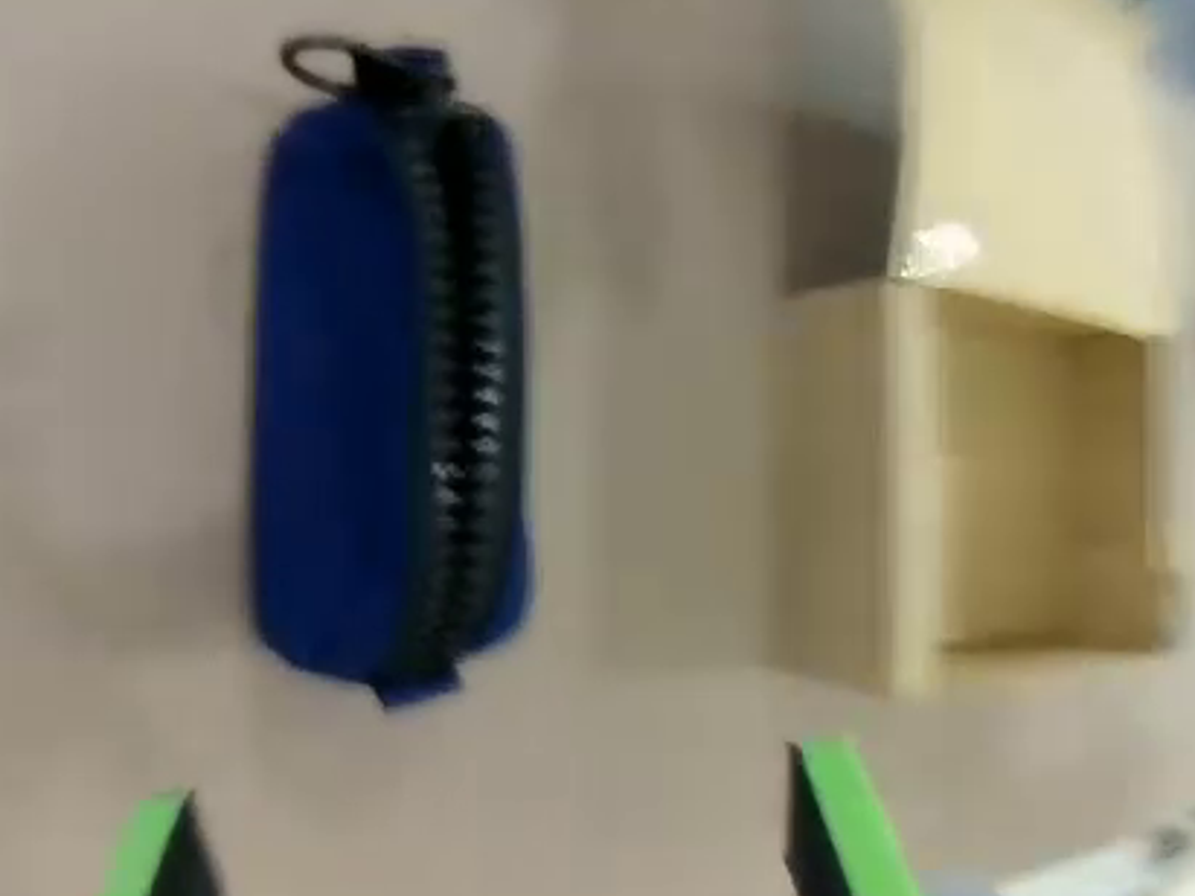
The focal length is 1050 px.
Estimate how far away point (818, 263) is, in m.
0.514
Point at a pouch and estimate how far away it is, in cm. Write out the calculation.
Position in the image: (385, 400)
Opposite edges: (389, 48), (389, 705)
Size in the image = 705 - 48 = 657 px
Real size: about 21.6 cm
Distance from the camera = focal length * real size / size in the image = 1050 * 21.6 / 657 = 34.5 cm
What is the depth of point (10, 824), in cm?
35.7
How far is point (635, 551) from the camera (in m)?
0.467
